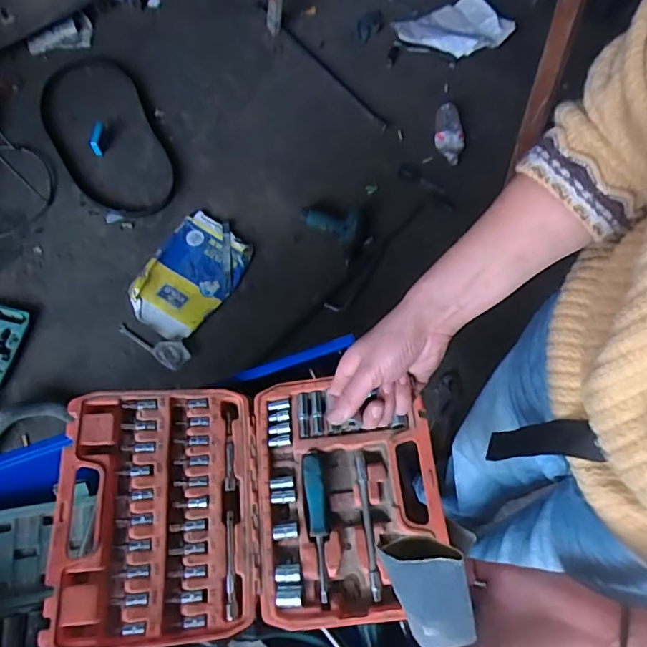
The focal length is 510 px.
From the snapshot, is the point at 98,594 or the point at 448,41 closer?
the point at 98,594

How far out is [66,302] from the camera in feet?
4.265

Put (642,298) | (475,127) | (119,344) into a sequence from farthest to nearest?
(475,127) > (119,344) > (642,298)

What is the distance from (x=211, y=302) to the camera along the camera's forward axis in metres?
1.339

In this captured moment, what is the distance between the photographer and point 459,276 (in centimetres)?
41.8

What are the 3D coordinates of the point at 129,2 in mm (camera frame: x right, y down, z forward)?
(-555, -916, 1469)

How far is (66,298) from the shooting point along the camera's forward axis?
51.26 inches

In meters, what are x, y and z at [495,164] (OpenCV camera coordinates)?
(0.525, -0.484, 1.570)

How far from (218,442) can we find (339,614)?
0.688 ft

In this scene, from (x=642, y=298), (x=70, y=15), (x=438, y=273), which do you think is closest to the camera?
(x=642, y=298)

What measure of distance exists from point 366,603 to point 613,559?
23.7 centimetres

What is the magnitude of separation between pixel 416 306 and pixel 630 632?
10.33 inches

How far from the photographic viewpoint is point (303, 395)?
0.587 m

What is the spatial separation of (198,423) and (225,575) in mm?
157

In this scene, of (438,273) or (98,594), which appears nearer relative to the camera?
(438,273)

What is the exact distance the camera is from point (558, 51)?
3.706 feet

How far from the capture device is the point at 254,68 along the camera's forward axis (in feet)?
4.972

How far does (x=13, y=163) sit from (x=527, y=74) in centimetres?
159.9

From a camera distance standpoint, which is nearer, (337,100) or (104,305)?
(104,305)

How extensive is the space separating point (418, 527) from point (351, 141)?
4.314 feet

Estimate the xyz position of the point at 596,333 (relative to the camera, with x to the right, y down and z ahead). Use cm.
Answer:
(18.6, 0.7, 35.1)

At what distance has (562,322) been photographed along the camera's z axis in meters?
0.426

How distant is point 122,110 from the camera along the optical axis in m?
1.437
